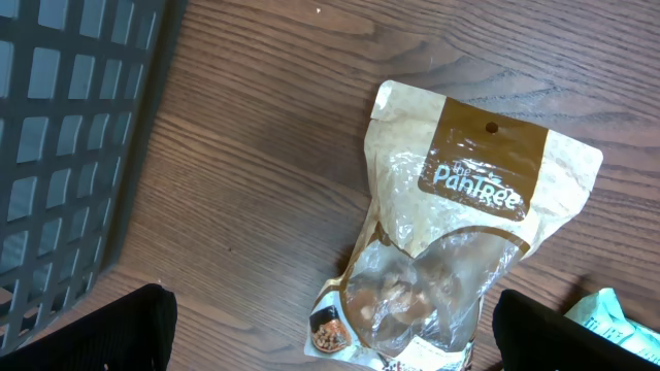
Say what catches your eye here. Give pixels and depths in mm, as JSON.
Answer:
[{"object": "brown snack pouch", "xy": [454, 247], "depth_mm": 228}]

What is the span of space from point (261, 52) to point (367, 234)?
6.57 inches

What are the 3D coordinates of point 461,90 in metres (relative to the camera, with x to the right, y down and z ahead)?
(0.094, -0.070, 0.241)

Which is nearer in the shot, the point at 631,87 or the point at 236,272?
the point at 631,87

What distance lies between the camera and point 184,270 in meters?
0.321

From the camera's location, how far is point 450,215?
226mm

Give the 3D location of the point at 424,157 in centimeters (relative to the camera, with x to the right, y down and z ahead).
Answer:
(6.0, -1.9, 21.8)

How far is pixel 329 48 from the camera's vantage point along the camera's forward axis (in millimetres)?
254

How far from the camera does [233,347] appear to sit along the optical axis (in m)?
0.328

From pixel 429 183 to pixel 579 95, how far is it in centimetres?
12.1

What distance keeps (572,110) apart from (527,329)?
21.0cm

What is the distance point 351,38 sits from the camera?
24.9 cm

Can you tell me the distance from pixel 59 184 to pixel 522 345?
0.823 ft

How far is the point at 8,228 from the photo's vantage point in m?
0.181

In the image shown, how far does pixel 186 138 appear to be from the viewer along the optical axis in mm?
293

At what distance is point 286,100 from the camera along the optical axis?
268 millimetres

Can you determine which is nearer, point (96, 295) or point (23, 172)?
point (23, 172)

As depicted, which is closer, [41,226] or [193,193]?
[41,226]
